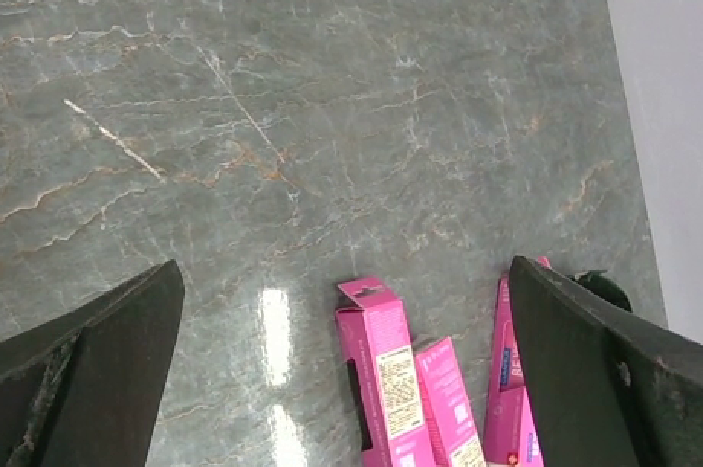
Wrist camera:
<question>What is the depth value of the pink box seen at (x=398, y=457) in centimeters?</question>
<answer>38.5 cm</answer>
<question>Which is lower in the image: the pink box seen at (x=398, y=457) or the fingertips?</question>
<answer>The pink box seen at (x=398, y=457)</answer>
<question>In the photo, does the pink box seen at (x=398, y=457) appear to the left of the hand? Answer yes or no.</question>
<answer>No</answer>
